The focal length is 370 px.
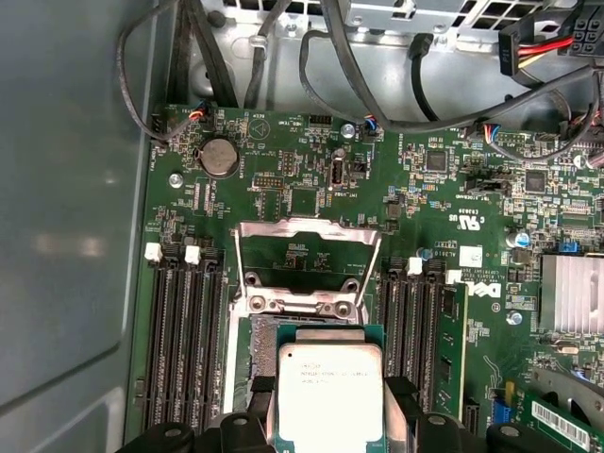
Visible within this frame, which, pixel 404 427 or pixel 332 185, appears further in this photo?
pixel 332 185

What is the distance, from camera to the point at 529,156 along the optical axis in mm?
214

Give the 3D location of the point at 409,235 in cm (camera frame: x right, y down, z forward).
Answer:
(6.0, 0.2, 21.0)

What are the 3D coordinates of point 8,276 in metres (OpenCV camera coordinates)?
(-0.092, 0.014, 0.115)

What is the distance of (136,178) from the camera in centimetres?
20.1

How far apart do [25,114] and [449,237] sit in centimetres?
19.9

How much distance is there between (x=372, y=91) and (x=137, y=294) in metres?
0.181

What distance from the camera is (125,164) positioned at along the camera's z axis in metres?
0.187

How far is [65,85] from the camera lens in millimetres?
137

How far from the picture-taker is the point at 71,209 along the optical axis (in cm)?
14.6

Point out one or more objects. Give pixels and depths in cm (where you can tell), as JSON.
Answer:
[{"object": "cpu cover", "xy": [307, 226]}, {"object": "green board", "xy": [311, 180], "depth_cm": 21.1}]

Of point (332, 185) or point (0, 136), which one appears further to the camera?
point (332, 185)

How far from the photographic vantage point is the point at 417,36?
0.223 m

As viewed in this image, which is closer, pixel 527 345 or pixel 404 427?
pixel 404 427

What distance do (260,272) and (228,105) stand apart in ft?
0.332

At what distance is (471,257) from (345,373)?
0.118 meters

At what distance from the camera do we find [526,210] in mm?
212

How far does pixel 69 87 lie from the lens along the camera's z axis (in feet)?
0.457
